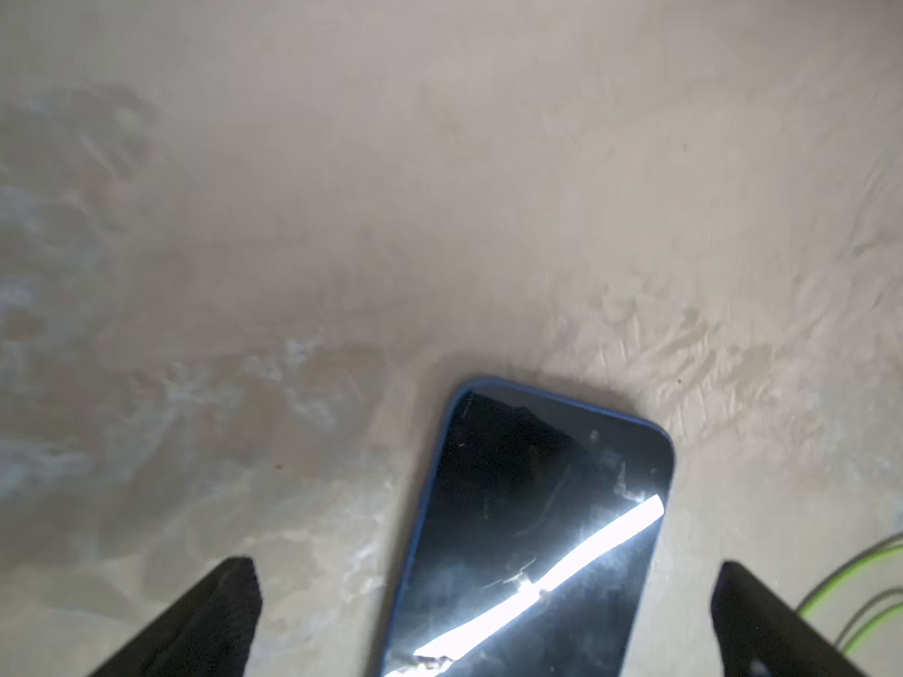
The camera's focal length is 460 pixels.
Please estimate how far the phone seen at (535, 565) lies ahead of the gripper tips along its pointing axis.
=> 2.7 cm
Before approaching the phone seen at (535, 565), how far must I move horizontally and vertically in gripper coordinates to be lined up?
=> right: 1.2 cm, down: 3.1 cm
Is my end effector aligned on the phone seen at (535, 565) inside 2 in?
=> yes
